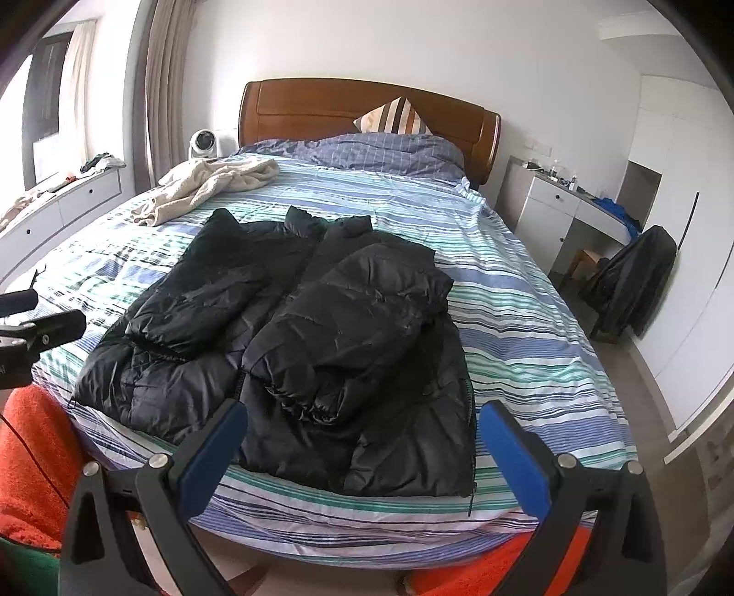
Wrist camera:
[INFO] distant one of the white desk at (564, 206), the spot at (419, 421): The white desk at (564, 206)
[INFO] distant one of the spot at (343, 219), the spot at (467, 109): The spot at (467, 109)
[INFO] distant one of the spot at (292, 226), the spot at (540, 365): The spot at (292, 226)
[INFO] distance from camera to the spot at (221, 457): 80 millimeters
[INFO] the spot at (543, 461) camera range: 64 millimeters
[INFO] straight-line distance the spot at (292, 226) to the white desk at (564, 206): 1696 millimeters
